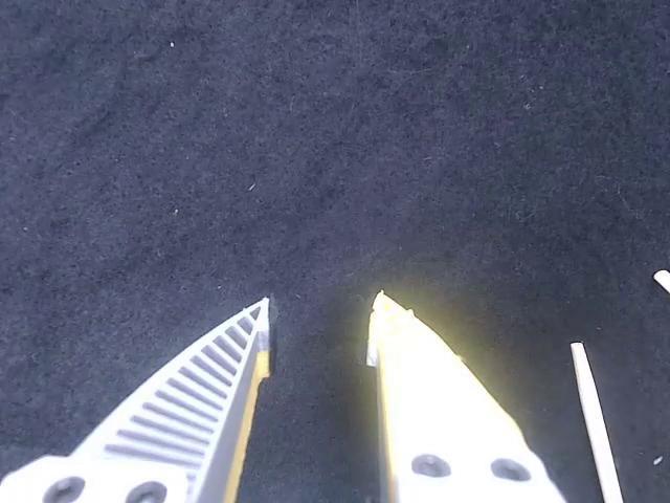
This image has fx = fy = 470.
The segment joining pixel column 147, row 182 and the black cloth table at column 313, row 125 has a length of 0.059 m.
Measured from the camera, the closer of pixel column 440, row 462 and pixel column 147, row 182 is pixel column 440, row 462.
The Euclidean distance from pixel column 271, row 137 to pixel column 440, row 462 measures 0.115 m.
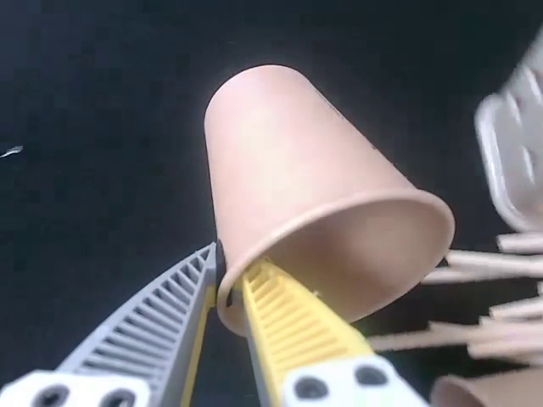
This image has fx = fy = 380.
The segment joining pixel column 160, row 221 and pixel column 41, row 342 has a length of 0.082 m.
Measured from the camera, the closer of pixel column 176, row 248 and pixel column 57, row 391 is pixel column 57, row 391.
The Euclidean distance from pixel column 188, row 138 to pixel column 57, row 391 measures 0.177 m.
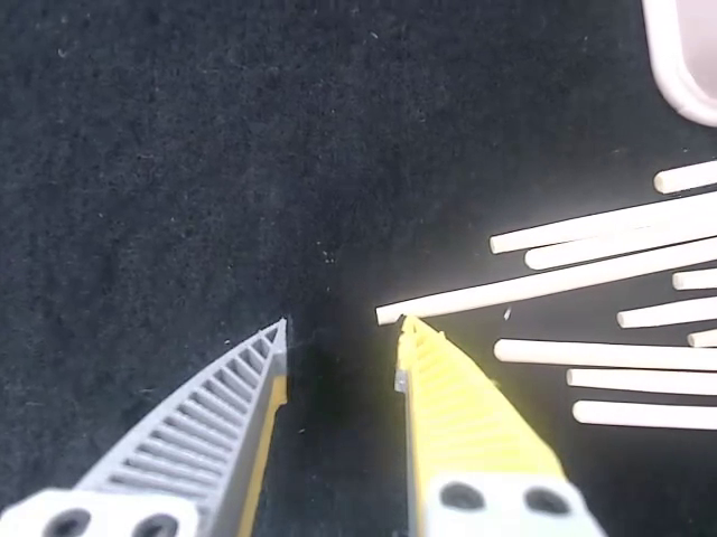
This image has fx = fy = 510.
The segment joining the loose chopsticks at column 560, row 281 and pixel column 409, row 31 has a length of 0.078 m.
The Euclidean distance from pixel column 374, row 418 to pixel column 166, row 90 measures 0.102 m.
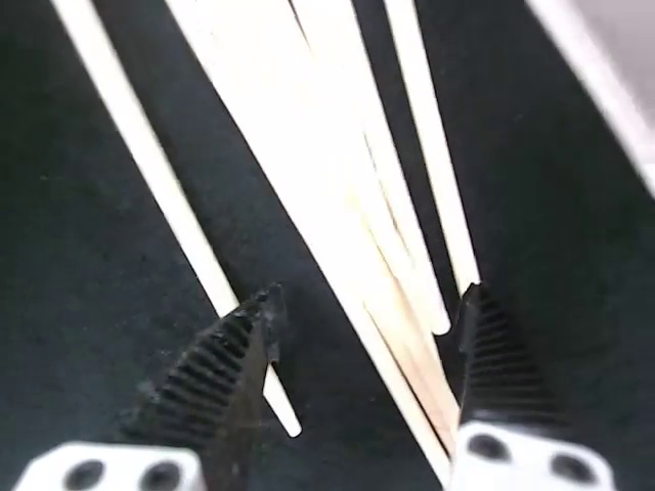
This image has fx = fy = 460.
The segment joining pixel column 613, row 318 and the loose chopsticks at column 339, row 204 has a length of 0.090 m.
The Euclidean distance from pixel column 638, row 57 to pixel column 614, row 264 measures 0.055 m.
